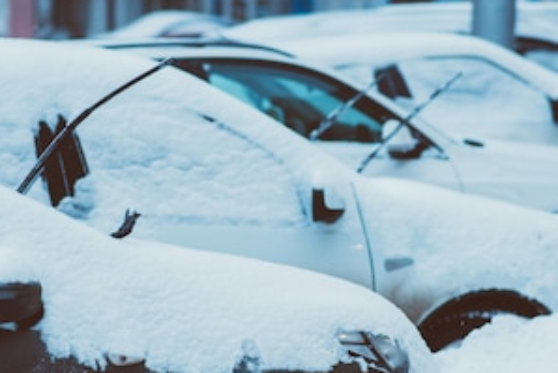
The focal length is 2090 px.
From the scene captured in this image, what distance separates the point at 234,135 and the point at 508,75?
5581 mm

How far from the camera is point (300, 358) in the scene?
5.52 meters

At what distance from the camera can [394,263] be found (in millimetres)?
7590

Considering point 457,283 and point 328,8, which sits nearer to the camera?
point 457,283

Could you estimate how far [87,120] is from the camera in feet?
23.1

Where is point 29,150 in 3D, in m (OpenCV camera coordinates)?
(-0.82, -0.12, 6.85)

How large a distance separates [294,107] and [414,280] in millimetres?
2227

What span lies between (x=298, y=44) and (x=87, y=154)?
17.8 feet

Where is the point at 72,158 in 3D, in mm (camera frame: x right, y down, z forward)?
(-675, -91, 6839)

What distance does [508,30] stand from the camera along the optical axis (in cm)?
1579

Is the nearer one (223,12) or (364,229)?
(364,229)

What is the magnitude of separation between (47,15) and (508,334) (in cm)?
3555

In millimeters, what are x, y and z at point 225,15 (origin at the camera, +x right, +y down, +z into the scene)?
(-1826, -5833, 71804)

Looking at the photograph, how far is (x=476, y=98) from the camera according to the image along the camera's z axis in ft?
41.1

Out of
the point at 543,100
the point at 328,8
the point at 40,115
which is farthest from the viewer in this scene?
the point at 328,8

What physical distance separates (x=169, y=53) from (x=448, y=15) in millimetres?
8462

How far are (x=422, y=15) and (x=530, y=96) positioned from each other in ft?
14.5

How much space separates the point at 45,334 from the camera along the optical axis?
5.13 m

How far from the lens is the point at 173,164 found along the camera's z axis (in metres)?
7.14

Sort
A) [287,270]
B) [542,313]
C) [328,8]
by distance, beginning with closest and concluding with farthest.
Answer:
[287,270], [542,313], [328,8]

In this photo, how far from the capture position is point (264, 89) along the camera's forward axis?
31.8ft

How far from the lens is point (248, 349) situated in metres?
5.45

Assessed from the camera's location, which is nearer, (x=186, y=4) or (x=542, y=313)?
(x=542, y=313)
